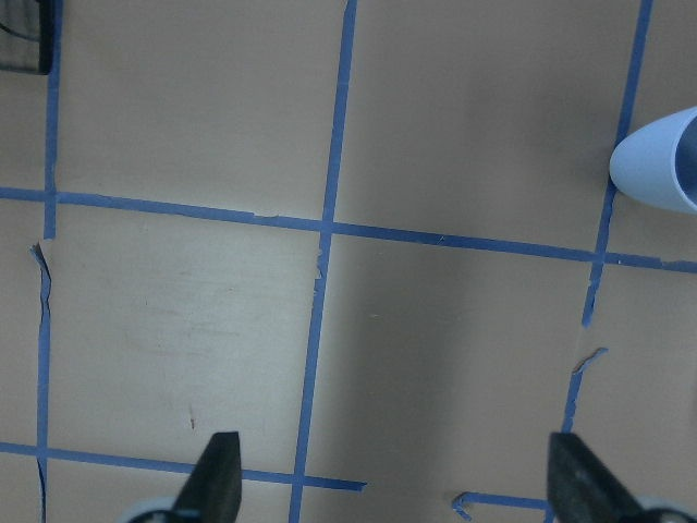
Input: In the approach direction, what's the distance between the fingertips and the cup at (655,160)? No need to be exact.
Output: The cup at (655,160) is 198 mm ahead.
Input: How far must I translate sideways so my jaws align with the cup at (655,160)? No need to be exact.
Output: 197 mm to the right, roughly.
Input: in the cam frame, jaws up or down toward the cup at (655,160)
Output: I'd say up.
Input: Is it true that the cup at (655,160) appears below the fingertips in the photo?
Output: No.
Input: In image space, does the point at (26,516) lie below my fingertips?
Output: Yes.
